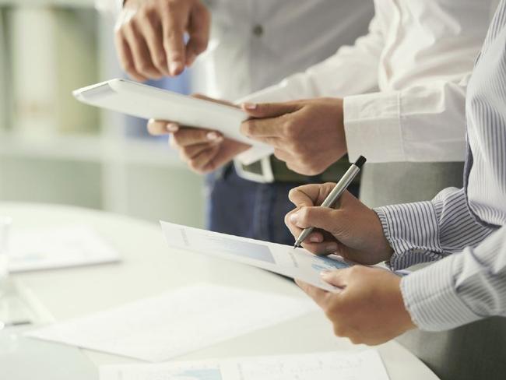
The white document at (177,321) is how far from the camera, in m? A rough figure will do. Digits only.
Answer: 1.2
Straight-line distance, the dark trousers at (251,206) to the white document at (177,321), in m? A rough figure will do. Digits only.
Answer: 0.4
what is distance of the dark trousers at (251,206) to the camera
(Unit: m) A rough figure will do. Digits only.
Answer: 1.6
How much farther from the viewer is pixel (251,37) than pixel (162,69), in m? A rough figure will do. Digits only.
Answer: 0.2
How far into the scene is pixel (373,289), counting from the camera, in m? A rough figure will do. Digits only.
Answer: 0.9
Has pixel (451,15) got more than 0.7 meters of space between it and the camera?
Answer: Yes.
